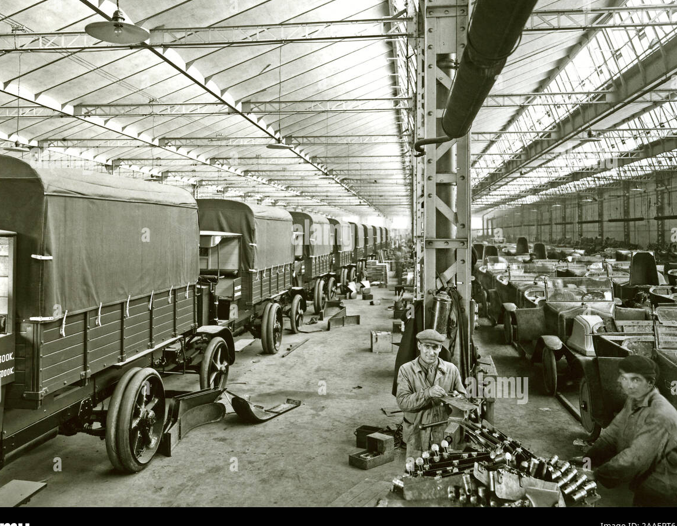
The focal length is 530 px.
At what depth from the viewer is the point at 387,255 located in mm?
43888

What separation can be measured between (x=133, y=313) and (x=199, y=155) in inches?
1020

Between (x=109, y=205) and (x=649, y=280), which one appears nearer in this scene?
(x=109, y=205)

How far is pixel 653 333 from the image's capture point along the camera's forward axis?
23.7ft

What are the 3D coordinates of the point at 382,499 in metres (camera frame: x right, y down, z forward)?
(0.30, 1.60, 3.62)

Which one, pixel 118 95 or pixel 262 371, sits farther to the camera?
pixel 118 95

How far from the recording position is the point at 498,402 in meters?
9.04

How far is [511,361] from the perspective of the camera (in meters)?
12.2

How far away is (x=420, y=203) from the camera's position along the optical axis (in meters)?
9.94

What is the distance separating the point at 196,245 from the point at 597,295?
8.50 m

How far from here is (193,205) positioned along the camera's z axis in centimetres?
831

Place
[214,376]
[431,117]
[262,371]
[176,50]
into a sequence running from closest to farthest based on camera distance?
1. [431,117]
2. [214,376]
3. [262,371]
4. [176,50]

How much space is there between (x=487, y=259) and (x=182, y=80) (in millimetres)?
13983

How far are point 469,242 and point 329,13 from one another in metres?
10.5

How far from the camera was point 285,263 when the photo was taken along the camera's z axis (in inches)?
572

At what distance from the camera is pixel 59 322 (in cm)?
478

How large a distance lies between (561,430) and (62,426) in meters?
6.48

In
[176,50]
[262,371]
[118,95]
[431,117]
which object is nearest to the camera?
[431,117]

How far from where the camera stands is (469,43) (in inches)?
137

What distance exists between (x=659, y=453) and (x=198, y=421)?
5645 mm

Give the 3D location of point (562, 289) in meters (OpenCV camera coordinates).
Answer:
(4.86, 0.58, 11.71)

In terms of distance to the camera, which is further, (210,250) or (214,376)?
(210,250)

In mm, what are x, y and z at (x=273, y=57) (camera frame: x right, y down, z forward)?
(-2092, -6568, 16950)
